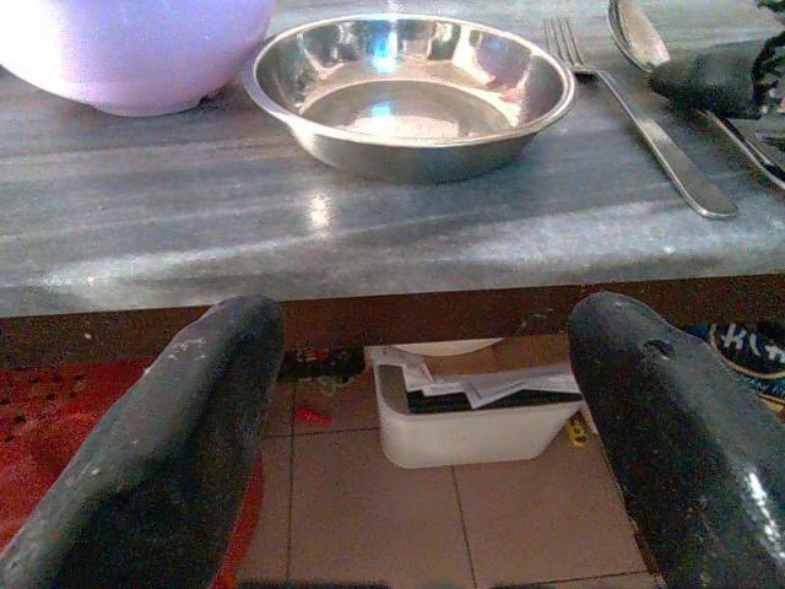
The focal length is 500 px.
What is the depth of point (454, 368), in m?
0.69
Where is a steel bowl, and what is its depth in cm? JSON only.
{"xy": [394, 97], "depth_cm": 25.3}
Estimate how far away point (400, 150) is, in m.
0.18
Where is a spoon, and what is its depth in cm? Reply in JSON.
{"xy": [633, 33], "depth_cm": 30.7}
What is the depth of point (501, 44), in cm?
25.4
